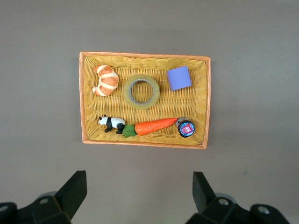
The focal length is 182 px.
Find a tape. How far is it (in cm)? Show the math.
Position in the image: (141, 106)
Edge pixels: (124, 93), (159, 90)
Span in pixels = sqrt((159 - 124)**2 + (93 - 90)**2) = 35 px
Real span ~ 11.0 cm
Distance from the camera = focal length * real span / span in pixels = 182 * 11.0 / 35 = 57.2 cm
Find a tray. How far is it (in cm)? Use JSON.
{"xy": [196, 96], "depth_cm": 59.3}
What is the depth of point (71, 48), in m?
0.602
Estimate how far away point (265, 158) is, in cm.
63.4
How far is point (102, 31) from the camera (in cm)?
59.4
